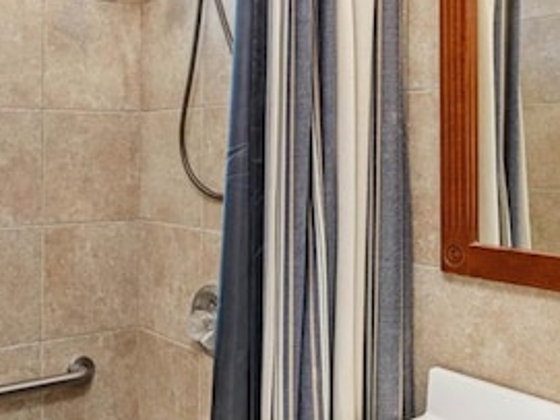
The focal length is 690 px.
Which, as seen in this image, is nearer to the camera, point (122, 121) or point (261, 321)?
point (261, 321)

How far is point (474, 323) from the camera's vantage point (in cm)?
125

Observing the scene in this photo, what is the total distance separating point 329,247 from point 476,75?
38cm

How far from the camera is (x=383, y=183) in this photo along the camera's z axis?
4.15ft

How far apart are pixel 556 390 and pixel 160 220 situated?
3.42 ft

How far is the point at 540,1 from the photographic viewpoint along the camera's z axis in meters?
1.17

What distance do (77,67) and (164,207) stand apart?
1.46 ft

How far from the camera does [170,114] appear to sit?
5.92 feet

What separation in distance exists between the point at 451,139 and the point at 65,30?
1.04 m

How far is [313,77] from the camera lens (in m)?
1.17

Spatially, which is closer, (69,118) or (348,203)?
(348,203)

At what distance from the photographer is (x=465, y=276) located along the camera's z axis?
1255mm

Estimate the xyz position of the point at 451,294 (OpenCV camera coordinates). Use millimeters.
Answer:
(286, 141, 1282)

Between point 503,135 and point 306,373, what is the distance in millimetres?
508

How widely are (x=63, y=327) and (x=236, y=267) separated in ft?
2.69

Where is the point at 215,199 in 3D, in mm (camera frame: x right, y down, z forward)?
(-161, -27, 1702)

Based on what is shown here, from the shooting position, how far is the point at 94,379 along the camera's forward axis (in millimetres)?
1865

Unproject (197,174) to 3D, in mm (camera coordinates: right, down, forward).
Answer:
(-211, -90, 1731)

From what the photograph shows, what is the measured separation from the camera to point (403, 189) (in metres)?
1.29

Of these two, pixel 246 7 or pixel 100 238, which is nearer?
pixel 246 7

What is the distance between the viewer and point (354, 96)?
1.21m
